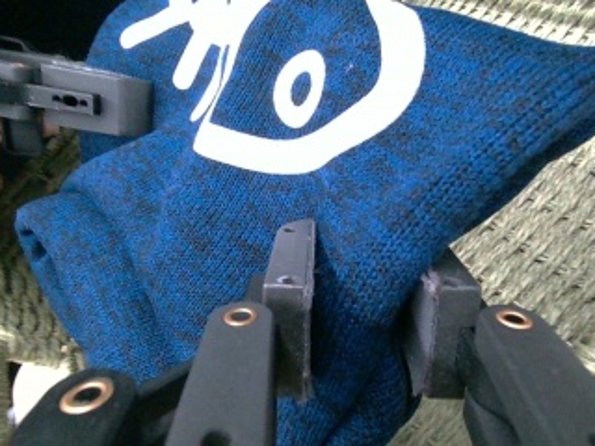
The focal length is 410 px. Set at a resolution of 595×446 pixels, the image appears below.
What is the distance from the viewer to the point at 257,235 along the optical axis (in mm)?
121

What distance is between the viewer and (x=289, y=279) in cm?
7.3

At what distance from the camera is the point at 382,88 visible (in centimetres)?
9.5

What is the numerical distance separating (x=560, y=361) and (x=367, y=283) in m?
0.035

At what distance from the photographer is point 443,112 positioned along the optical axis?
8.2 cm

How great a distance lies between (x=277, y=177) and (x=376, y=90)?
4.0 centimetres

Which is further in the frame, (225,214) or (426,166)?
(225,214)

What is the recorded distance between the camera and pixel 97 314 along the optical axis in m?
0.147

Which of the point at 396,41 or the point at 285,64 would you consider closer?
the point at 396,41

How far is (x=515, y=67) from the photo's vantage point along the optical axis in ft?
0.244

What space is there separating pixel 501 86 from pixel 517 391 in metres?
0.054

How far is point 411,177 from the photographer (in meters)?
0.080

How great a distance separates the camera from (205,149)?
14.9 cm

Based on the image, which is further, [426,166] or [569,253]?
[569,253]

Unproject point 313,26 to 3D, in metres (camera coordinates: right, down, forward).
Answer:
(0.005, -0.062, 0.126)

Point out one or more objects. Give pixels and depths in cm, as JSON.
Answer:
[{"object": "basket wall", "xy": [569, 203], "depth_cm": 19.3}, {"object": "knit", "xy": [357, 223], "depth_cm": 8.5}]

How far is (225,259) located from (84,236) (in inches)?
3.19

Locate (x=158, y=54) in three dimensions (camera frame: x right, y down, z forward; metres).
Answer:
(-0.064, -0.078, 0.188)
